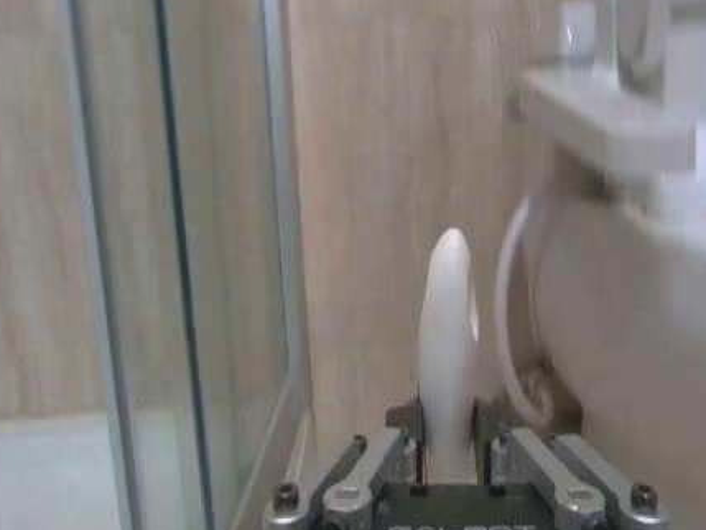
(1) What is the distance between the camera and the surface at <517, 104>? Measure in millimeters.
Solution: approximately 793 mm
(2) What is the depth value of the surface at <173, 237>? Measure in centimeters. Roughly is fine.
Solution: approximately 41 cm
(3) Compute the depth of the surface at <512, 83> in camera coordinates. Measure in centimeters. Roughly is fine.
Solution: approximately 80 cm
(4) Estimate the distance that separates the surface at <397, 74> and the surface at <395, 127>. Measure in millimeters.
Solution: approximately 59 mm
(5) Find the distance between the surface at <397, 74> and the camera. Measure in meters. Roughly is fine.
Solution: approximately 0.81 m
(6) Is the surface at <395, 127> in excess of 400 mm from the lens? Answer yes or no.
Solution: yes
